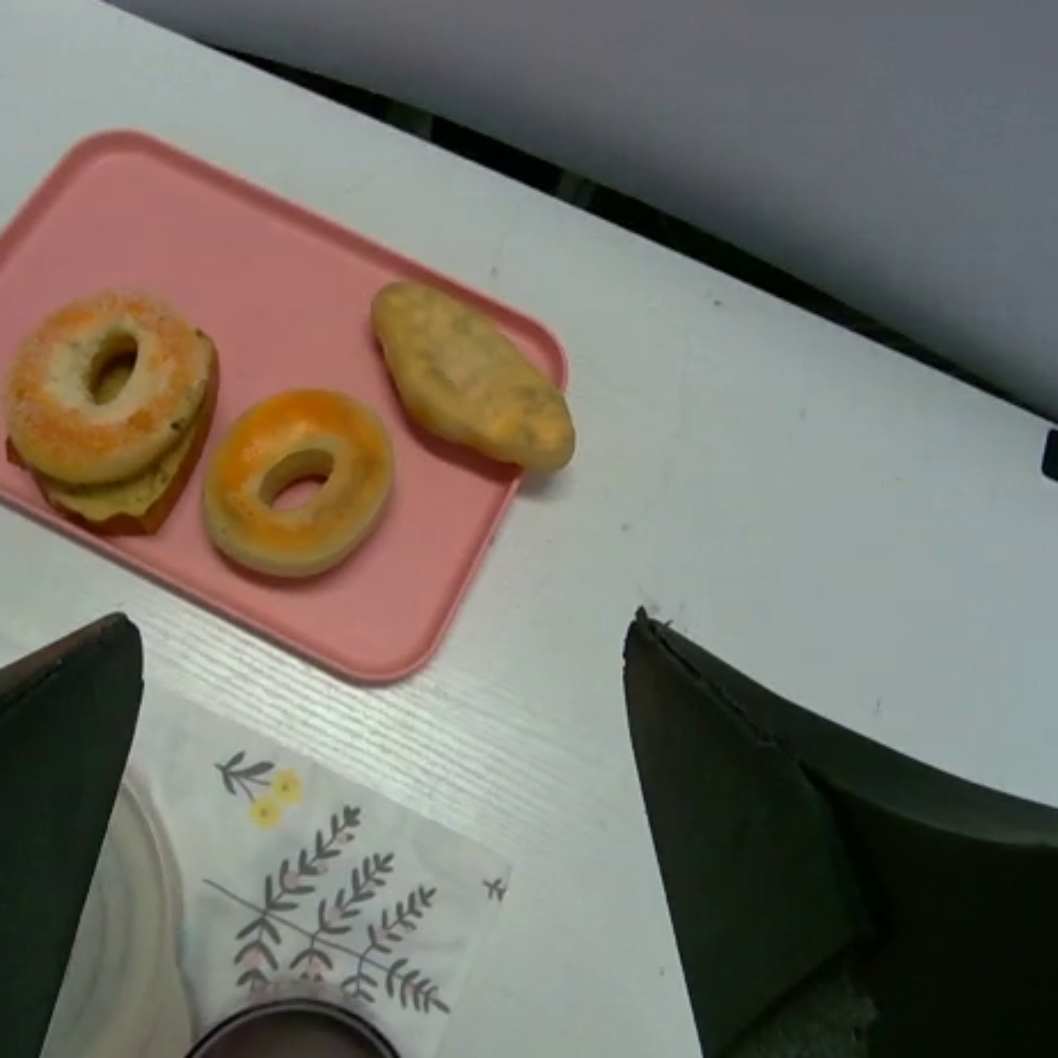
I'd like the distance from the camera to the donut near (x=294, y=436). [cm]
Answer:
Approx. 42.5 centimeters
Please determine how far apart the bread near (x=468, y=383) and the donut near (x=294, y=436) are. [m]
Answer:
Approx. 0.089 meters
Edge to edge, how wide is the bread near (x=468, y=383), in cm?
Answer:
Approx. 6.4 centimeters
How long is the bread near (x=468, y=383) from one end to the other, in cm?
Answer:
Approx. 12.8 centimeters
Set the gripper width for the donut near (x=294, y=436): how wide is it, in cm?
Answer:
Approx. 8.7 centimeters
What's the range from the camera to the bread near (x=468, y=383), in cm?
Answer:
Approx. 44.2 centimeters
